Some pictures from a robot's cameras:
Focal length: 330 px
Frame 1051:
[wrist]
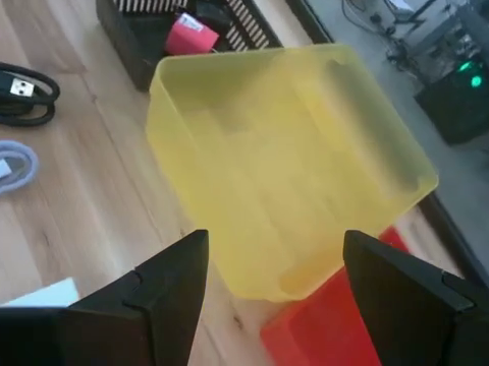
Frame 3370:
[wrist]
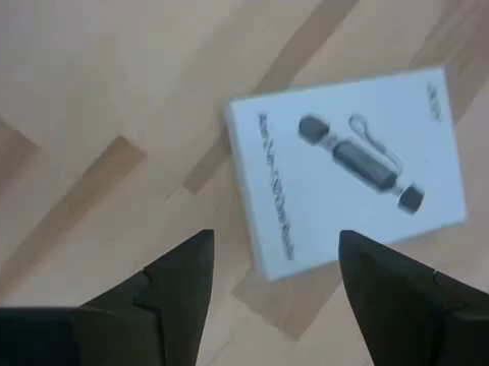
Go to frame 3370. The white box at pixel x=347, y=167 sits 15.7 centimetres from the camera.
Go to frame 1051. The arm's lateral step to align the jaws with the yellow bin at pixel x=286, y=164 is 3.0 centimetres right.
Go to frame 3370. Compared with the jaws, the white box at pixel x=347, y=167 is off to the right.
